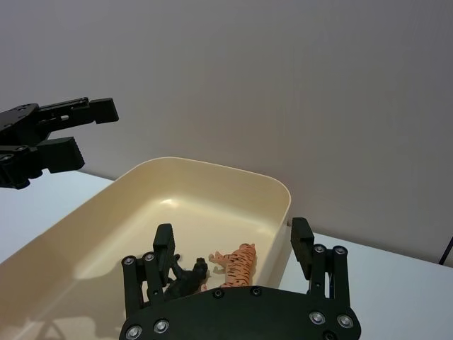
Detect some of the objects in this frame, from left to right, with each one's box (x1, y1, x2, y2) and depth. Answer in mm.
1. beige plastic bin: [0, 157, 290, 340]; 343 mm
2. black animal figurine: [164, 254, 208, 300]; 333 mm
3. orange tiger figurine: [208, 244, 256, 288]; 323 mm

